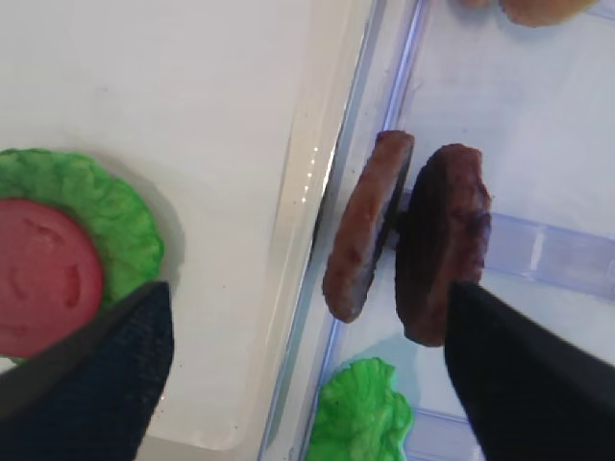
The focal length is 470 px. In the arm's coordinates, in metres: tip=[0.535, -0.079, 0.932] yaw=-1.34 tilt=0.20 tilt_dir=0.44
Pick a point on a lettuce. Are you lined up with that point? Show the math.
Lettuce: at (363, 420)
Going straight down, the gripper lands at: (318, 214)
Offset right in the image ~ 0.027 m
Offset up in the image ~ -0.107 m
Image right, in the arm's axes = (cos(yaw), sin(yaw)) = (cos(-1.34), sin(-1.34)) = (0.229, -0.973)
Image up, in the arm's axes = (-sin(yaw), cos(yaw)) = (0.973, 0.229)
Move = offset right * image right + offset up * image up = 0.027 * (0.229, -0.973) + (-0.107) * (0.973, 0.229) = (-0.098, -0.051) m
Goal = tip + move = (0.535, -0.079) + (-0.098, -0.051) = (0.437, -0.130) m
Length of the move = sqrt((-0.098)**2 + (-0.051)**2) = 0.110 m
Lined up (within 0.02 m)? 0.110 >= 0.02, so no
